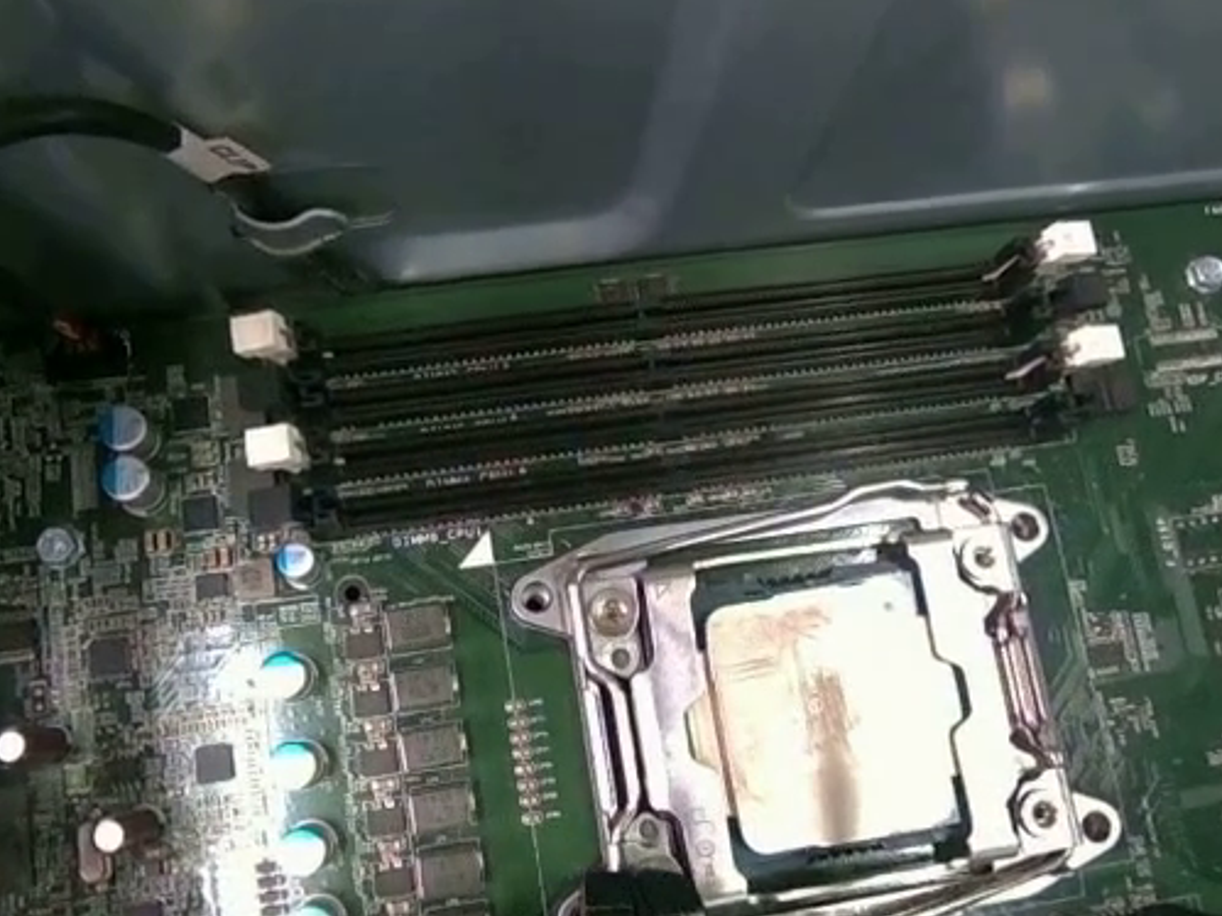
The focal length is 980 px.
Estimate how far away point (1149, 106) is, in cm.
16.6
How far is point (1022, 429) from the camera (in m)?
0.186
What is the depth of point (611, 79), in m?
0.140
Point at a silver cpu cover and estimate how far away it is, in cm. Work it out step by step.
Location: (814, 694)
Endpoints: (590, 761), (1038, 668)
Apparent size = √((1038 − 590)² + (761 − 668)²) = 458 px
Physical size ≈ 8.3 cm
Depth = focal length × physical size / apparent size = 980 × 8.3 / 458 = 17.8 cm
